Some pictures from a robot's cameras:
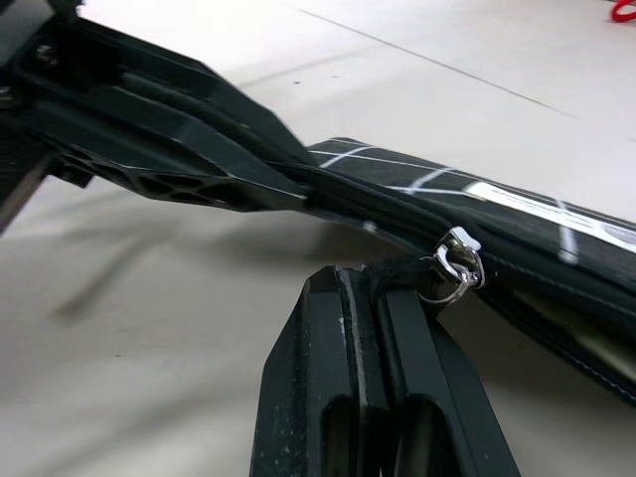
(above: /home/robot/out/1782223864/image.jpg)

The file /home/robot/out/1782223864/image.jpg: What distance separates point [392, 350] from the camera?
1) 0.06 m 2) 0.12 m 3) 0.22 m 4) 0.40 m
1
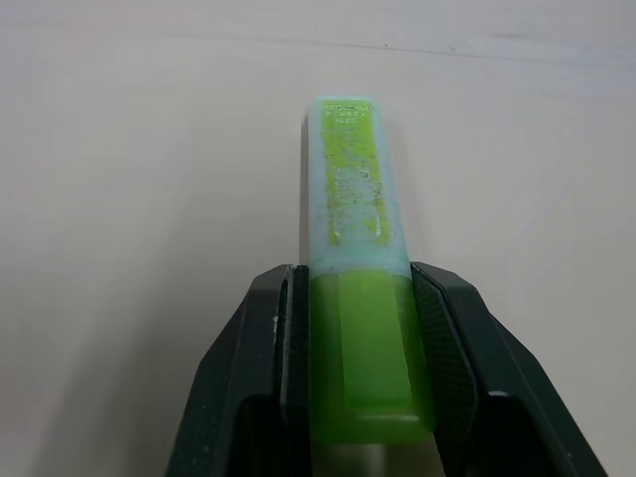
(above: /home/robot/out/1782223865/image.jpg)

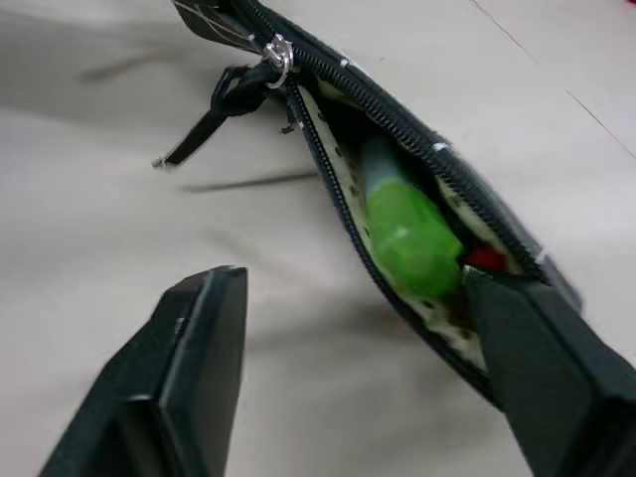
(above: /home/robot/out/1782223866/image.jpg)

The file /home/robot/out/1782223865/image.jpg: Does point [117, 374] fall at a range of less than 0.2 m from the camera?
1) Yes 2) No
1
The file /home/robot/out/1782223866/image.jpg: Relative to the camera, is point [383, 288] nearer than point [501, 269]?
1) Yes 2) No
2
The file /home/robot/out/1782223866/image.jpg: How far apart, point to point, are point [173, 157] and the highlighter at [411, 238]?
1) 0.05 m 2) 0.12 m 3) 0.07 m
2
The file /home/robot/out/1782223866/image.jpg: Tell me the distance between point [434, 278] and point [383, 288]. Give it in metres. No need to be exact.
0.02 m
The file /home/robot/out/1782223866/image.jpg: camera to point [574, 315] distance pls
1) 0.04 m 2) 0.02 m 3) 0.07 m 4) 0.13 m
3
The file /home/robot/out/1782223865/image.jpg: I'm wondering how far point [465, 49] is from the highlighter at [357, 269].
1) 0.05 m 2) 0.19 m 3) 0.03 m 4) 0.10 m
2
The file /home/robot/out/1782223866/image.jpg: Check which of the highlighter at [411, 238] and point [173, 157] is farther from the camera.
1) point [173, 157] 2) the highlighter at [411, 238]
1
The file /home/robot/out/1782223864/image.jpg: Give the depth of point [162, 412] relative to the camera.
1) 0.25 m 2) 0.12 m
2
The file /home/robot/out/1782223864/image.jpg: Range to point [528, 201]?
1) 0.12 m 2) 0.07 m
1
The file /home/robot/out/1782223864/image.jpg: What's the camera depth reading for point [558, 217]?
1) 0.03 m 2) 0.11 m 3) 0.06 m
2
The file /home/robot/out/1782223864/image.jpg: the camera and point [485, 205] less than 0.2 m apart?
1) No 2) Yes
2
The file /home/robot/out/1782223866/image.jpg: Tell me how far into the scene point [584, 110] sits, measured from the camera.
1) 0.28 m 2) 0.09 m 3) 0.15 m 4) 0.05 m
1
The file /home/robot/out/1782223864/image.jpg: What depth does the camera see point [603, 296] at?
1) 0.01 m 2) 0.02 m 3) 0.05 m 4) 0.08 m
4
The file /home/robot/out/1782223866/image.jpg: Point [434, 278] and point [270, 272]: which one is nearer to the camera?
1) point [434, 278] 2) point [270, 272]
1
